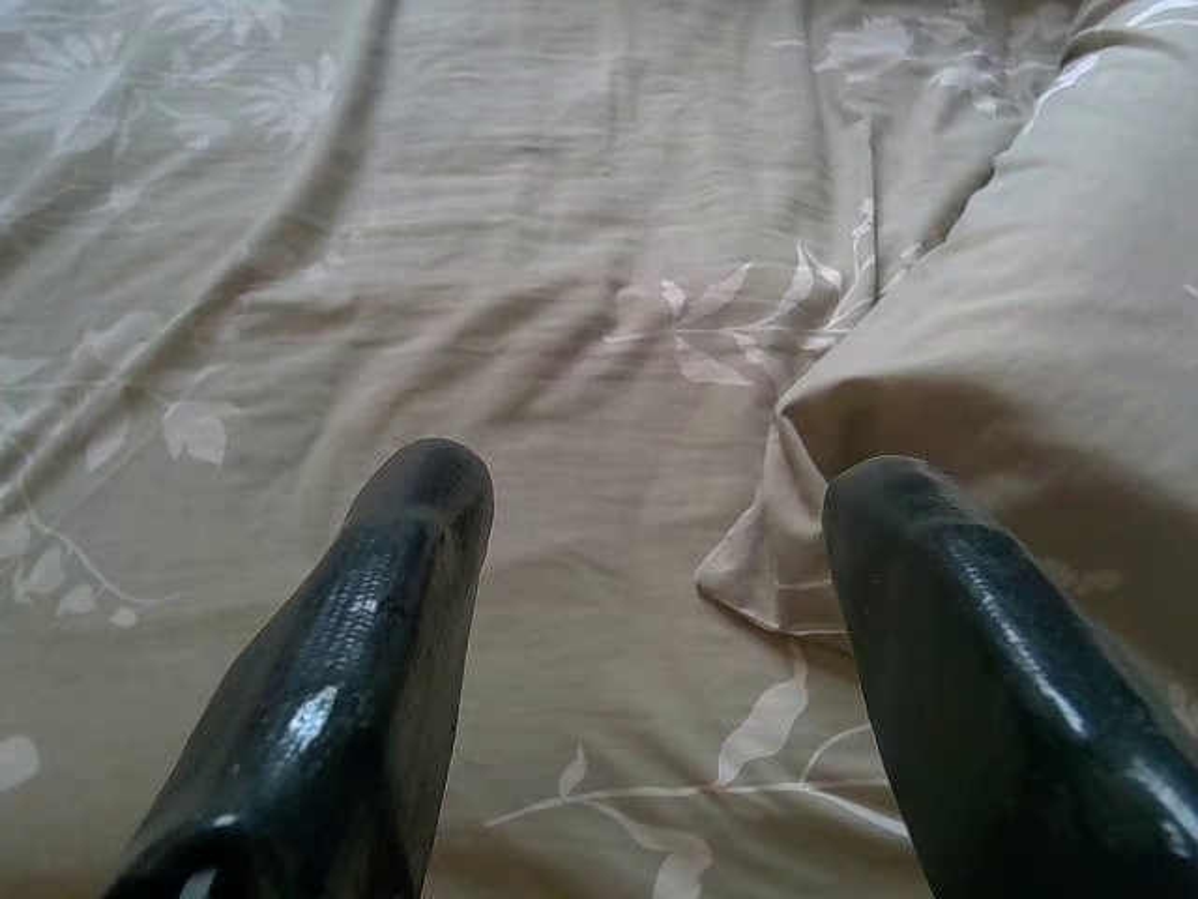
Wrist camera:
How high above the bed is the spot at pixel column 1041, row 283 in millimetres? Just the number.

96

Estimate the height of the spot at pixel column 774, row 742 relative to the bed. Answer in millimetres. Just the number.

0

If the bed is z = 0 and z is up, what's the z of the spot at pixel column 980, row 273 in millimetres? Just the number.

82

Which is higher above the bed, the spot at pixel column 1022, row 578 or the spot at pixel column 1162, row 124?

spot at pixel column 1022, row 578

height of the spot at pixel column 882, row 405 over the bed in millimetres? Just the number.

67

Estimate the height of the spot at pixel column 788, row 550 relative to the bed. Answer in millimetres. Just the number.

30

